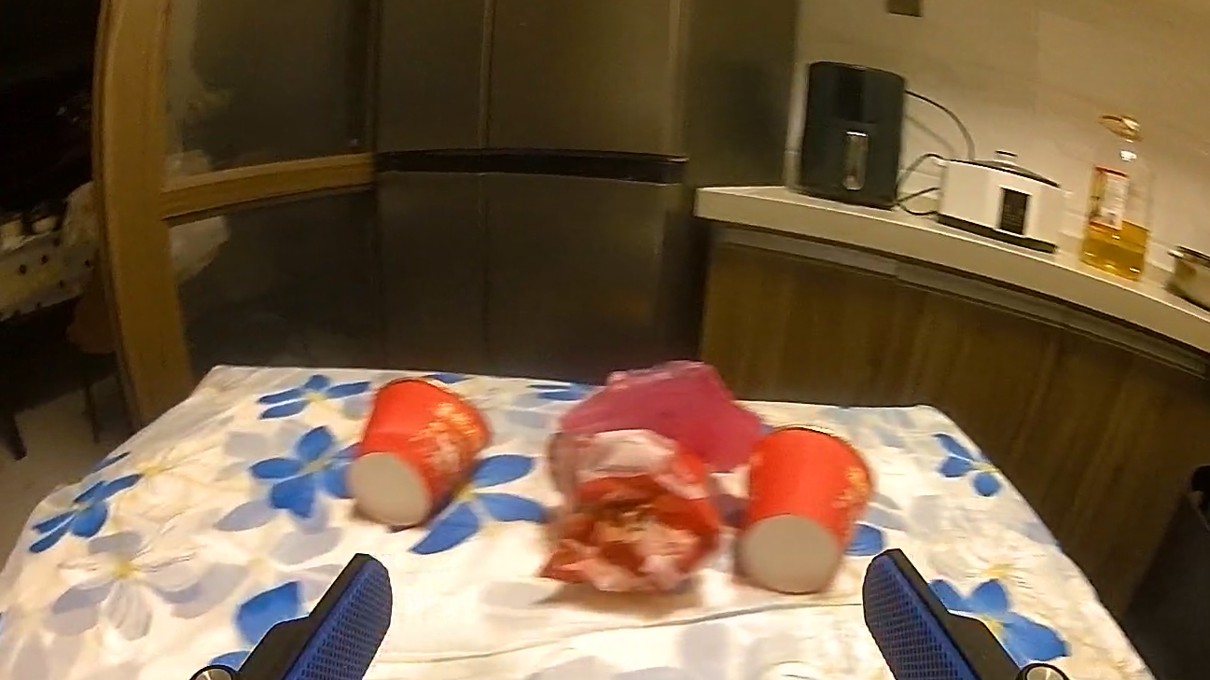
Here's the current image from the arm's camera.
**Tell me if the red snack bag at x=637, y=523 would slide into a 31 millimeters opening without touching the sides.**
Nope.

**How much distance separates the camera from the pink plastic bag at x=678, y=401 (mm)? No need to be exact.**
314 millimeters.

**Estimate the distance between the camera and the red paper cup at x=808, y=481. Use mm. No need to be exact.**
282 millimeters.

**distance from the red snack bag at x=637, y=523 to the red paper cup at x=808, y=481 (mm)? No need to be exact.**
91 millimeters.

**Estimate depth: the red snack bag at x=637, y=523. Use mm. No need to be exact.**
262 millimeters.

